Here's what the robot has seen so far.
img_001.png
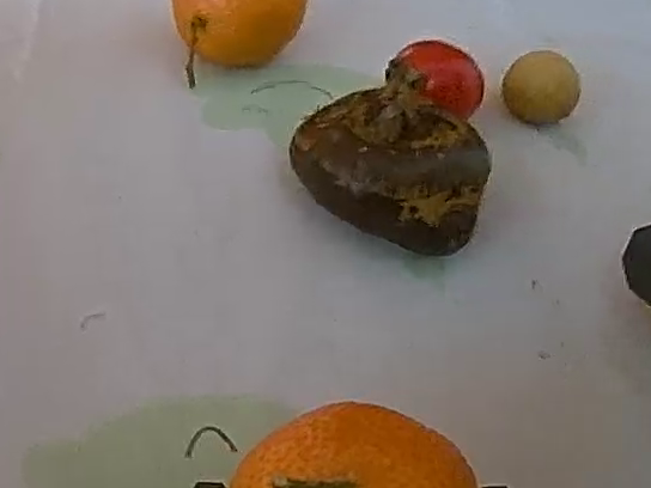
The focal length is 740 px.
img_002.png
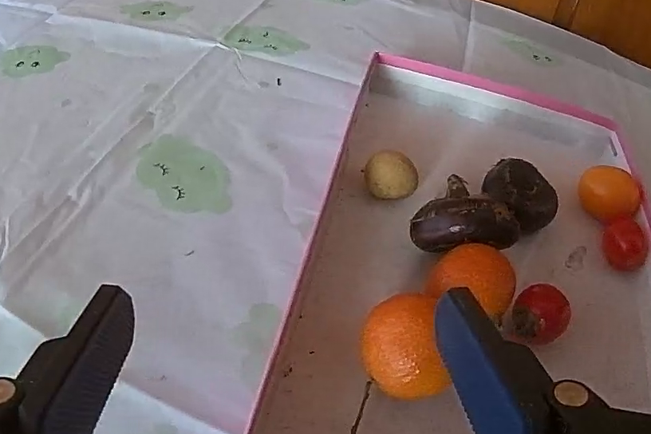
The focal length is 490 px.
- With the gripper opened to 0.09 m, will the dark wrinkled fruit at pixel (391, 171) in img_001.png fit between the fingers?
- Yes
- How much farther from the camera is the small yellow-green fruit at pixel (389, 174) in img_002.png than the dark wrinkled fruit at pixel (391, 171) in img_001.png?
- 0.081 m
